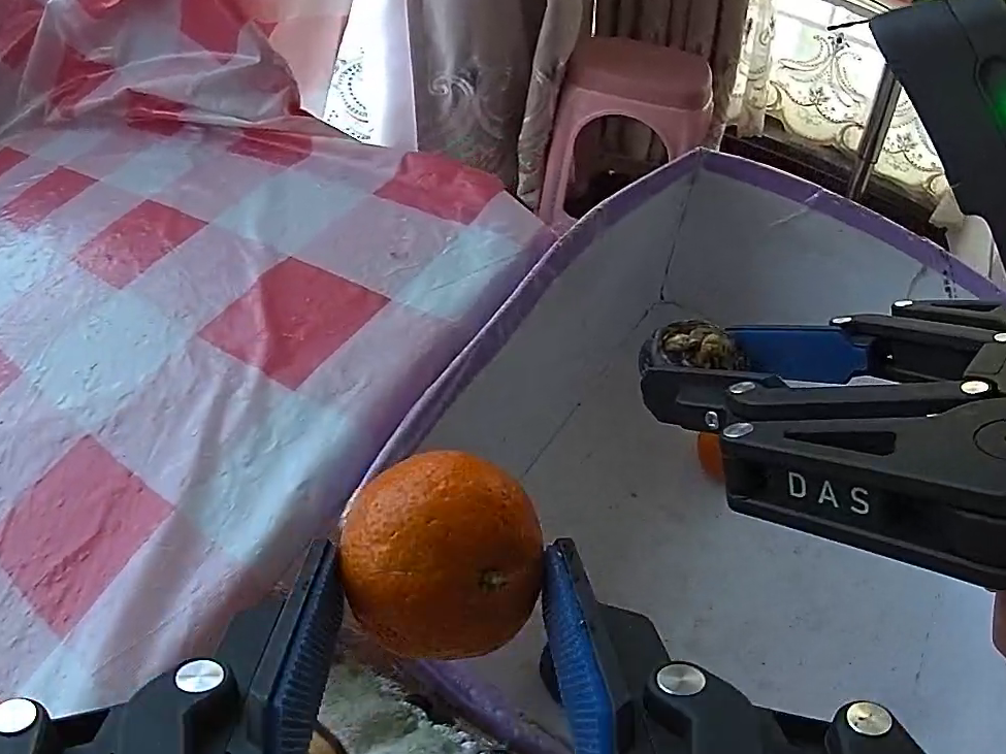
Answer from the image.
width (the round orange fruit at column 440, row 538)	3.8 cm
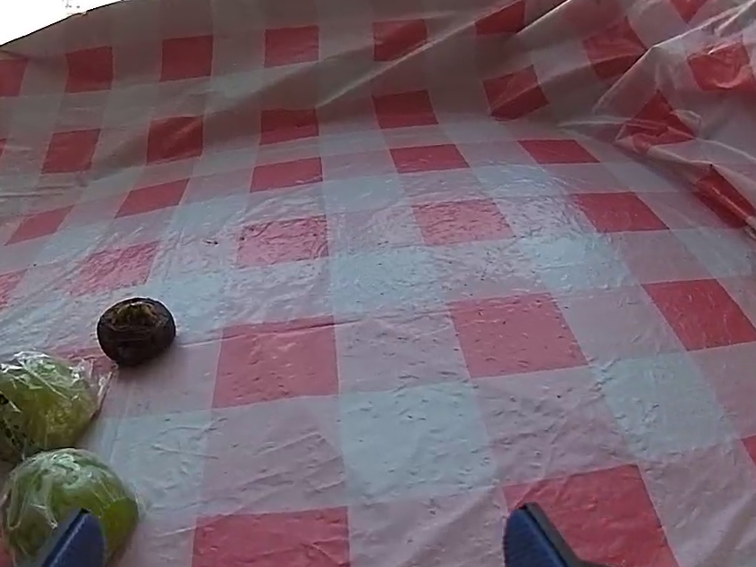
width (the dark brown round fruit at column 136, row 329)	3.9 cm
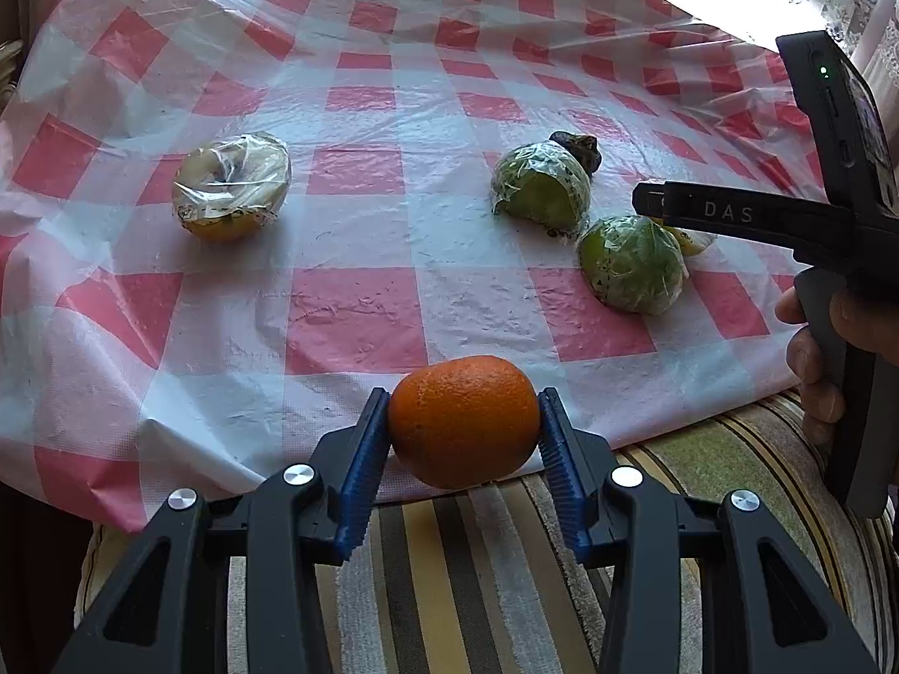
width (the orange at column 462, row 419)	4.0 cm
